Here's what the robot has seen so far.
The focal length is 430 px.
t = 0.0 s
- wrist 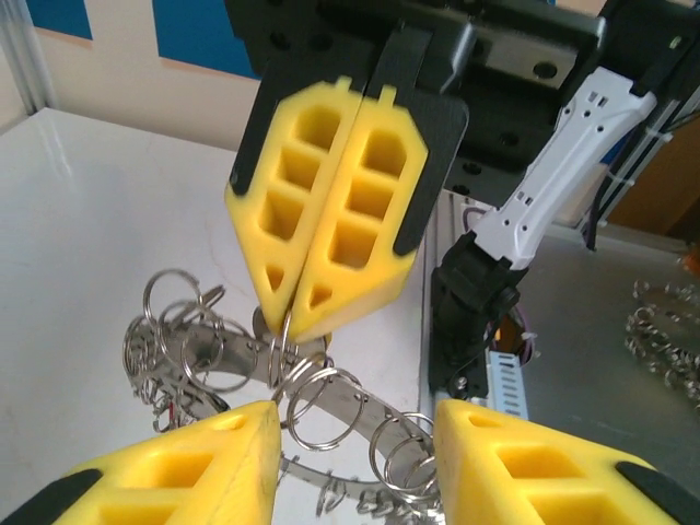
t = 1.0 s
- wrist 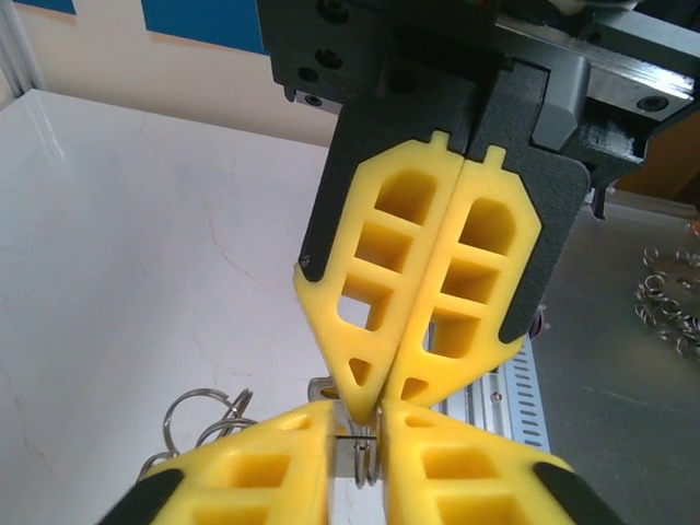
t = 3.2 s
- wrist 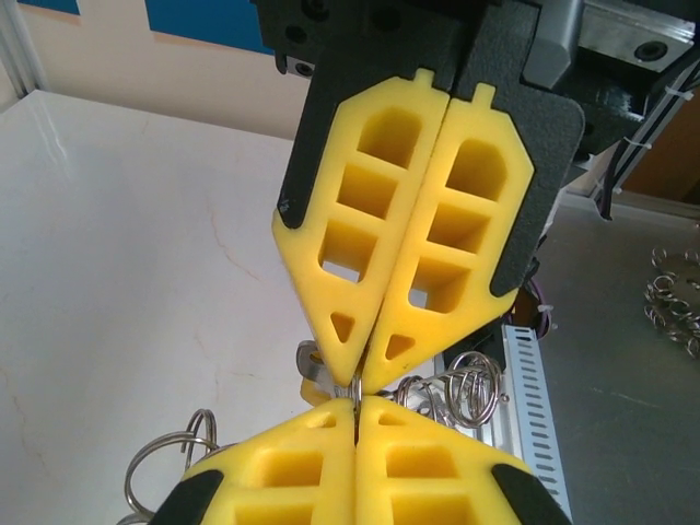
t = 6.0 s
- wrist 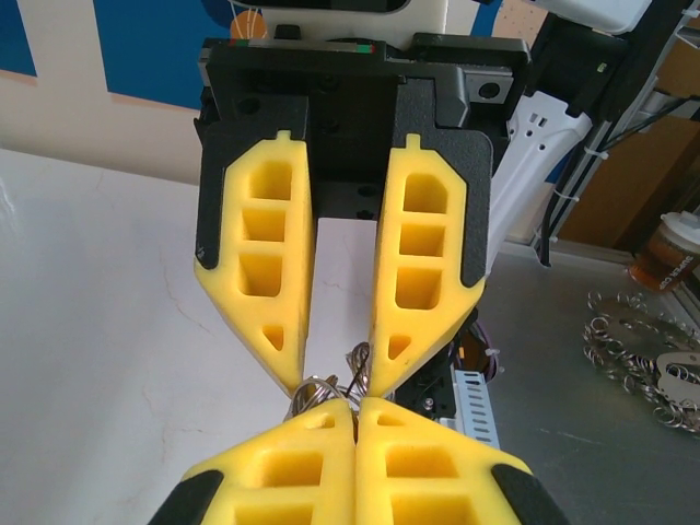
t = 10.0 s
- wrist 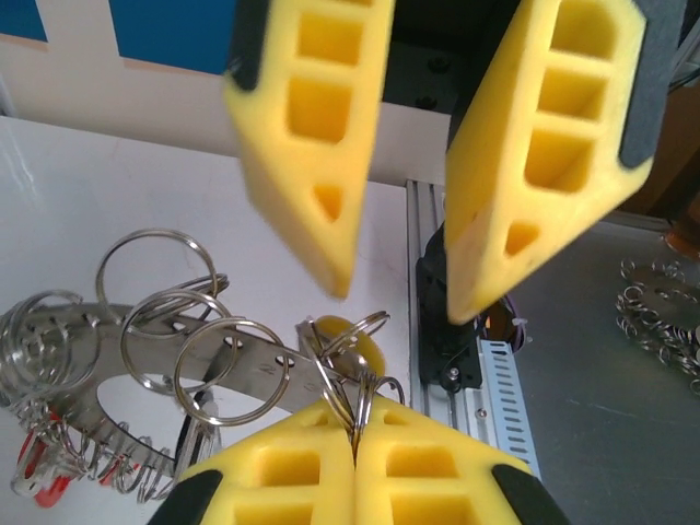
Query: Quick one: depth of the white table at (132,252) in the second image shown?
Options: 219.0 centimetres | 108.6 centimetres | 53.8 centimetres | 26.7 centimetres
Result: 53.8 centimetres
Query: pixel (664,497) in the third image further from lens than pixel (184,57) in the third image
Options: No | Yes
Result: No
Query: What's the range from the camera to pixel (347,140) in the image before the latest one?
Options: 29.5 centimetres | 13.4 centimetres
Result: 13.4 centimetres
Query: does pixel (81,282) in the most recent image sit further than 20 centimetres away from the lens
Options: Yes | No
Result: Yes
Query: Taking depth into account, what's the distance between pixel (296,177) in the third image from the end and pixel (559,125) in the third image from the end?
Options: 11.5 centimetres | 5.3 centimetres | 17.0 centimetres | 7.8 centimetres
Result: 5.3 centimetres
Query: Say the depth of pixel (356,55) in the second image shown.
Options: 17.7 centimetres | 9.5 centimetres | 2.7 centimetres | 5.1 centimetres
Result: 9.5 centimetres
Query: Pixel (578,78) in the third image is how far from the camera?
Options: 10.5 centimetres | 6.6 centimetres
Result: 10.5 centimetres
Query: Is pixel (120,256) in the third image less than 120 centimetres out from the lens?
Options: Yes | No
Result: Yes
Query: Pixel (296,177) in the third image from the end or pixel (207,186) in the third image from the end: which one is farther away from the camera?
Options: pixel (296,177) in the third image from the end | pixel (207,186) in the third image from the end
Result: pixel (207,186) in the third image from the end
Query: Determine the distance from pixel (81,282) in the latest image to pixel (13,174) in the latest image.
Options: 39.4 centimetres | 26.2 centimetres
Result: 26.2 centimetres
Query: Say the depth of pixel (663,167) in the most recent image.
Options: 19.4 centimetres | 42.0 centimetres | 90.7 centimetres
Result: 90.7 centimetres
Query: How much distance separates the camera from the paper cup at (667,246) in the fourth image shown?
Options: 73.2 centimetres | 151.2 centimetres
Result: 73.2 centimetres
